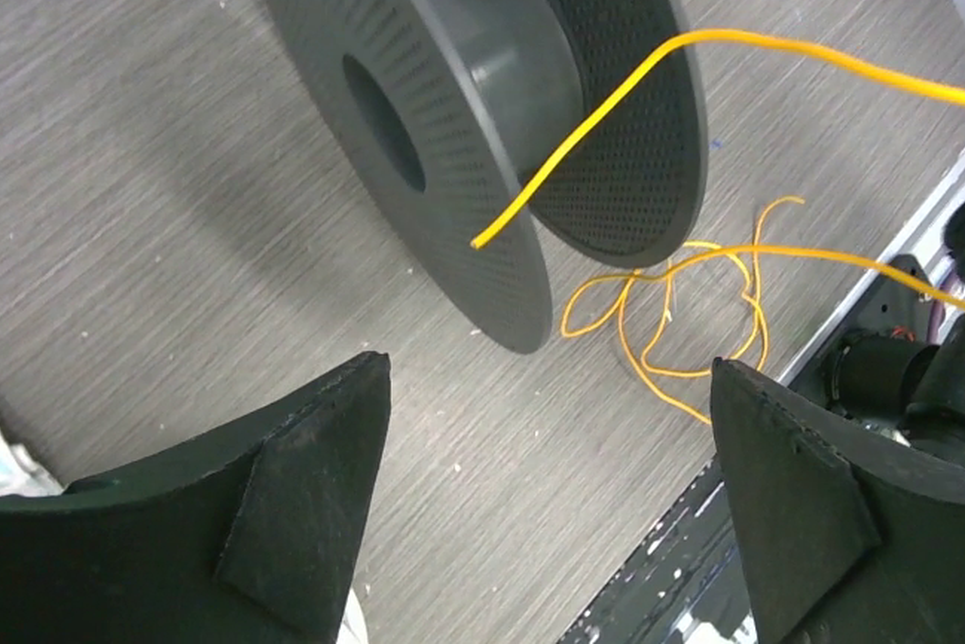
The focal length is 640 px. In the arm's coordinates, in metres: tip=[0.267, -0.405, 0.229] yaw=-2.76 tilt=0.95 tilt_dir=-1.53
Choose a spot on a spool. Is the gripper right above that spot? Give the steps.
Spool: at (439, 124)
Going straight down, the gripper lands at: (390, 324)
Offset right in the image ≈ -0.017 m (as if seen from straight overhead; perspective puts the point's pixel right of the landing spot)
Offset up in the image ≈ 0.063 m
Image right, in the arm's axes = (cos(yaw), sin(yaw)) = (cos(-2.76), sin(-2.76)) = (-0.928, -0.372)
Image up, in the arm's axes = (-sin(yaw), cos(yaw)) = (0.372, -0.928)
Move = offset right × image right + offset up × image up = -0.017 × (-0.928, -0.372) + 0.063 × (0.372, -0.928) = (0.039, -0.052) m
Goal = tip + move = (0.267, -0.405) + (0.039, -0.052) = (0.306, -0.457) m
Length of the move = √(0.039² + (-0.052)²) = 0.065 m
Lined up (within 0.02 m)? 0.065 ≥ 0.02, so no
